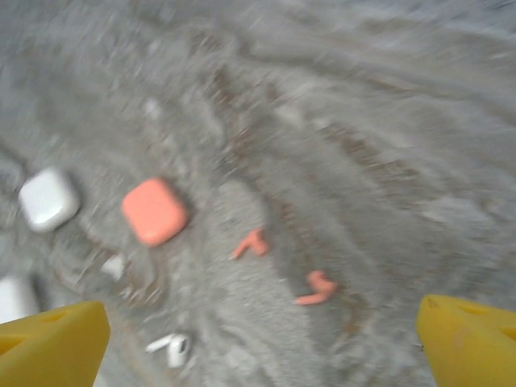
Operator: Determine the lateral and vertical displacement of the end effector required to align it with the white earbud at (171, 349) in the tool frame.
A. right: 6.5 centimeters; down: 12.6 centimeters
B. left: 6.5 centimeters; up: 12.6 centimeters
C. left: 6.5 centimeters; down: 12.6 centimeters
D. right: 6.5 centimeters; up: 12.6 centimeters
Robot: C. left: 6.5 centimeters; down: 12.6 centimeters
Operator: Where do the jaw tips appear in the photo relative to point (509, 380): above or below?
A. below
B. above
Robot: B. above
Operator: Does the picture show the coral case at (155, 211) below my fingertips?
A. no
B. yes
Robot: A. no
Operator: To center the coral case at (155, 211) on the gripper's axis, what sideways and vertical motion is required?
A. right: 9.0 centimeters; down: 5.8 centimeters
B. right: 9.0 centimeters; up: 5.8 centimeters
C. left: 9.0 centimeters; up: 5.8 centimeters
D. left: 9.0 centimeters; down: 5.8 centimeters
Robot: D. left: 9.0 centimeters; down: 5.8 centimeters
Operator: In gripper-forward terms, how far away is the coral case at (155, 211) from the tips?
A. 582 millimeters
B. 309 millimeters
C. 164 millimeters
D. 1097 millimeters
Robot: C. 164 millimeters
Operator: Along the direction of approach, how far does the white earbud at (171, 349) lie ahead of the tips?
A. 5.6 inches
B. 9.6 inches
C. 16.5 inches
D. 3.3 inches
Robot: D. 3.3 inches
